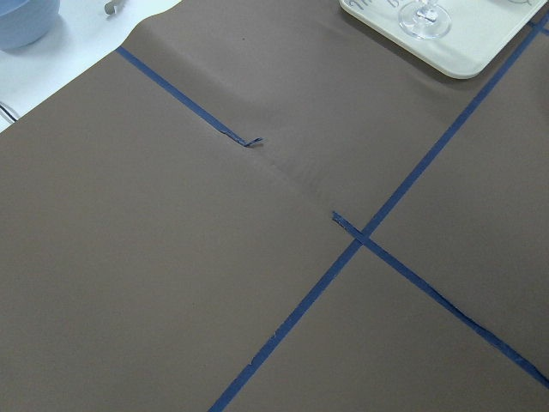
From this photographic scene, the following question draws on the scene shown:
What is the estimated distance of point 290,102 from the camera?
487 millimetres

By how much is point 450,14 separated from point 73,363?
61.6cm

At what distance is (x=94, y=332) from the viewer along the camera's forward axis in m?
0.381

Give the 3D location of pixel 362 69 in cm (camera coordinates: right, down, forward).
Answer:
(11.1, -17.6, 50.6)

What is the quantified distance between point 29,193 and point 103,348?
19.6 cm

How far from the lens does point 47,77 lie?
614 mm

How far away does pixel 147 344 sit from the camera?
1.233 ft

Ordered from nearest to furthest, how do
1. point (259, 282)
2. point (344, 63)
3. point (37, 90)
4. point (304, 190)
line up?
point (259, 282) → point (304, 190) → point (344, 63) → point (37, 90)

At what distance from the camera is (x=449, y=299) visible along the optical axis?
0.389 metres

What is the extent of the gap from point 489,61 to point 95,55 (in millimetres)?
573

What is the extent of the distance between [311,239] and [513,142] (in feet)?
0.873

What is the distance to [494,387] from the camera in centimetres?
35.8

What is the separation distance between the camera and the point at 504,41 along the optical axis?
519 millimetres

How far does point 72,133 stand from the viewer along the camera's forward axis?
0.472 meters

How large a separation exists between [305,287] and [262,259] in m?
0.052

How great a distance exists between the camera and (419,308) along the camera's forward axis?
387 millimetres

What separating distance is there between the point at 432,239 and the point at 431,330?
0.306ft

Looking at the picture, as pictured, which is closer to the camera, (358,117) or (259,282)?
(259,282)

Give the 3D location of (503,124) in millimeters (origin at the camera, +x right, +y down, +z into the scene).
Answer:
(270, -100, 472)

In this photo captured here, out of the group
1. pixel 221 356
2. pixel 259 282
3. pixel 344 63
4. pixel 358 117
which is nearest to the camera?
pixel 221 356

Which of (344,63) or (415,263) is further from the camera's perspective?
(344,63)

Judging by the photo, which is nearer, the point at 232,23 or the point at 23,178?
the point at 23,178

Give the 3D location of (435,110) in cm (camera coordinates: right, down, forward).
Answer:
(19.3, -11.8, 48.1)
